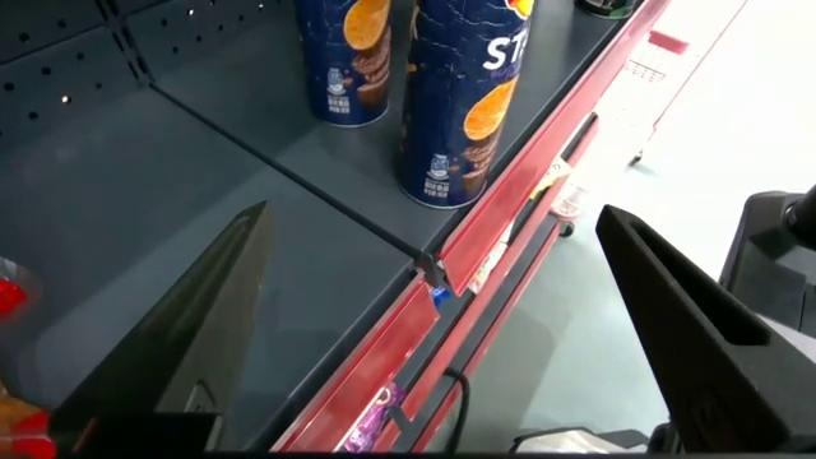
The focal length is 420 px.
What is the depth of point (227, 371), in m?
0.093
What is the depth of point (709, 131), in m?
1.729
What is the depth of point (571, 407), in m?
1.134
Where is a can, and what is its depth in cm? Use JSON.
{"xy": [468, 32], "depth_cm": 21.0}
